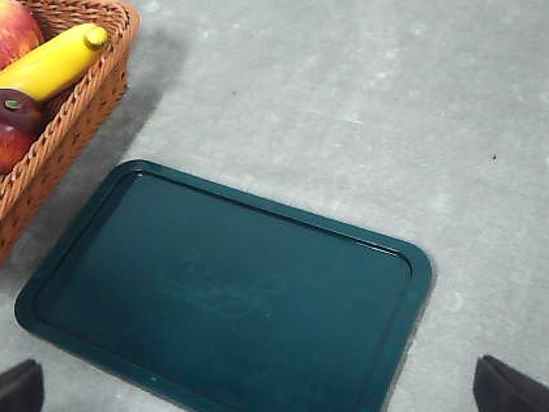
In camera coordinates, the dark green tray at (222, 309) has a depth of 40.0 cm.
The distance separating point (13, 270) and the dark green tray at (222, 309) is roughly 17.4 cm.
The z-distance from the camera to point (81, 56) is 48.1 cm.
